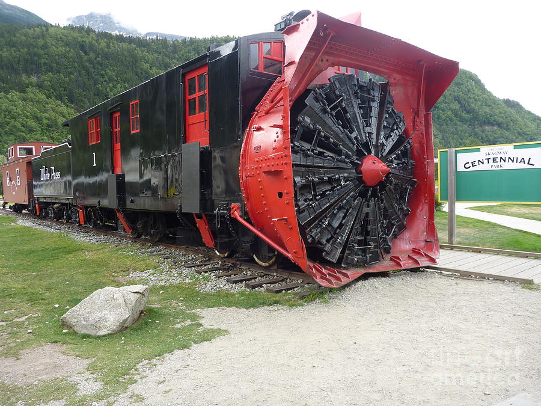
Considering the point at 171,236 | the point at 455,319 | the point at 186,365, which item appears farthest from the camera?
the point at 171,236

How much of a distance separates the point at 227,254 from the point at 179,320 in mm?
3035

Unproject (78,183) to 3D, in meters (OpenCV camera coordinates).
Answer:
(-6.52, -0.65, 13.40)

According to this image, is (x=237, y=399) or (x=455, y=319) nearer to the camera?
(x=237, y=399)

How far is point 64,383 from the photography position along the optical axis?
3.10 metres

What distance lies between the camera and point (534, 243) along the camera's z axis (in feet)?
29.6

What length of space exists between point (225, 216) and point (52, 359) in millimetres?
3285

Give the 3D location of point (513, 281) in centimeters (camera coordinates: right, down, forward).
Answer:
(352, 114, 573)

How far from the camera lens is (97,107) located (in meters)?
11.4

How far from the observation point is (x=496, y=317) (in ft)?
14.3

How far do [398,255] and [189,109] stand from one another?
4579 mm

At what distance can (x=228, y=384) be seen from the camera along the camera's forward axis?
302 cm

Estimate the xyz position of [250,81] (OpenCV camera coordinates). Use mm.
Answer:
(-302, -1819, 5910)

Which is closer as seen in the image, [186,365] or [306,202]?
[186,365]

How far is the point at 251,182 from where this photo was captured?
17.6 feet

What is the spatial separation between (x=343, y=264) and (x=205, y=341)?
99.0 inches

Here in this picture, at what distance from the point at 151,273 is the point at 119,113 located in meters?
5.01

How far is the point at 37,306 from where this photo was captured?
520cm

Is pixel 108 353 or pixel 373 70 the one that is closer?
pixel 108 353

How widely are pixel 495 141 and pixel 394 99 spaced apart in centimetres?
8301

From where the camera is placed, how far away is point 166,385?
3027 mm

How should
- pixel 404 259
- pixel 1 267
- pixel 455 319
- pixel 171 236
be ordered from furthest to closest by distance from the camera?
1. pixel 171 236
2. pixel 1 267
3. pixel 404 259
4. pixel 455 319

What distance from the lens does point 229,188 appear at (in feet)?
20.2
